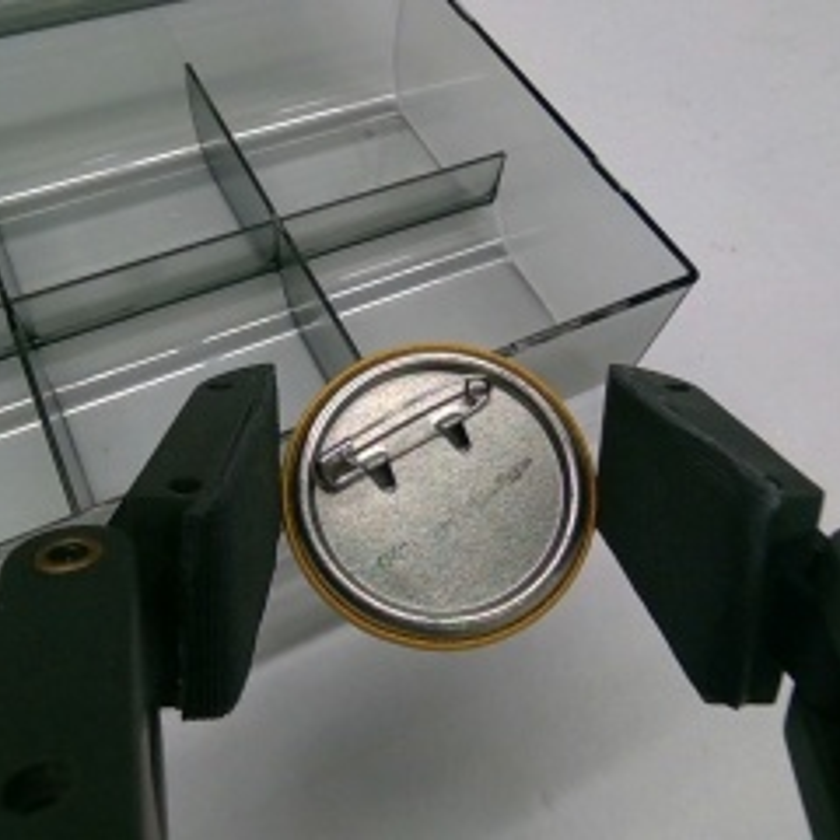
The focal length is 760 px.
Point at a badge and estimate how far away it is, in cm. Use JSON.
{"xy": [439, 495], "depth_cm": 9.9}
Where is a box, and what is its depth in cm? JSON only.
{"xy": [85, 330], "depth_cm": 17.0}
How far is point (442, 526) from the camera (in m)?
0.10
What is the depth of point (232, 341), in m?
0.18
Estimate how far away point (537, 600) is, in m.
0.10
